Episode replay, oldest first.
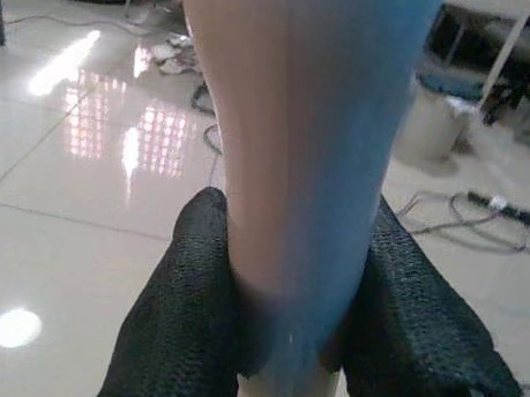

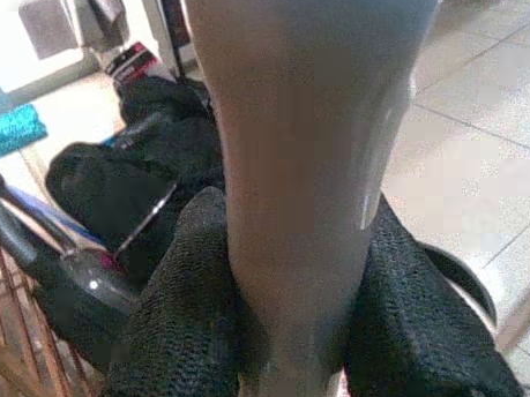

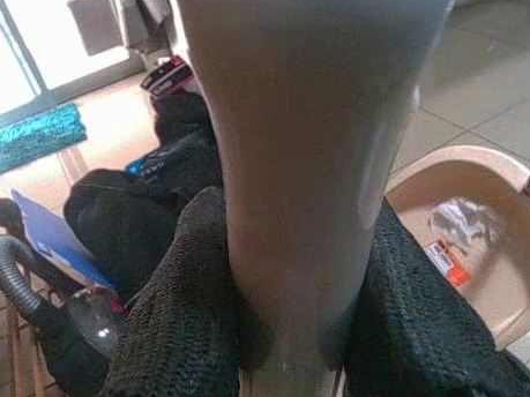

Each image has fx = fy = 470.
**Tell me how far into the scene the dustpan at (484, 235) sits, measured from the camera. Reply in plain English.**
I'd estimate 57.2 cm.

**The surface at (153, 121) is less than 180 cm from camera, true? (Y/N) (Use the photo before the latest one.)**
Y

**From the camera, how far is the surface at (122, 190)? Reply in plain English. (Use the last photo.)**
Somewhere near 79.2 cm.

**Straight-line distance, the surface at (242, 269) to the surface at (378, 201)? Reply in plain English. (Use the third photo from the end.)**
Approximately 2.0 cm.

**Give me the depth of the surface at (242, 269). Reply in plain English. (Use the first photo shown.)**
Estimated at 6.6 cm.

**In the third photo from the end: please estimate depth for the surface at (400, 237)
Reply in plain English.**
Depth: 7.2 cm.

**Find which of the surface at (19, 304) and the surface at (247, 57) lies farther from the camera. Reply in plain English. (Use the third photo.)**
My answer is the surface at (19, 304).

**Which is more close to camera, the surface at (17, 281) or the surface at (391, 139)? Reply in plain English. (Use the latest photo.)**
Going with the surface at (391, 139).

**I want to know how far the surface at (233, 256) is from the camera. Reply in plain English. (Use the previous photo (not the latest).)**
Estimated at 6.6 cm.

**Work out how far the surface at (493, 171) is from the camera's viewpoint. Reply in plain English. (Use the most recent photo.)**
55.0 cm.

